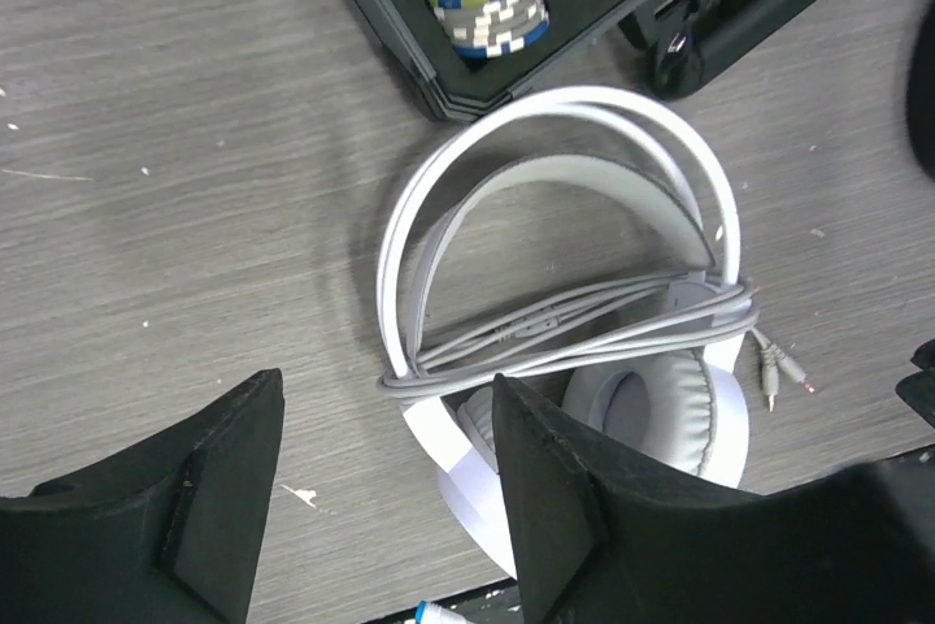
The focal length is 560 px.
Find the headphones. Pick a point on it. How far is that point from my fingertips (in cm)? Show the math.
Where the fingertips would meet: at (385, 383), depth ≈ 14.9 cm
Headphones: at (652, 389), depth ≈ 25.1 cm
Forward = object depth - fingertip depth = 25.1 - 14.9 = 10.2 cm
Right of the fingertips ≈ 11.8 cm
Down from the fingertips ≈ 1.5 cm
Distance = sqrt(forward^2 + right^2 + down^2) = sqrt(10.2^2 + 11.8^2 + 1.5^2) = 15.7 cm
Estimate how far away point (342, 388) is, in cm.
30.2
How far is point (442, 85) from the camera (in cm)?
22.1
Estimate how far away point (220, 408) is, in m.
0.112
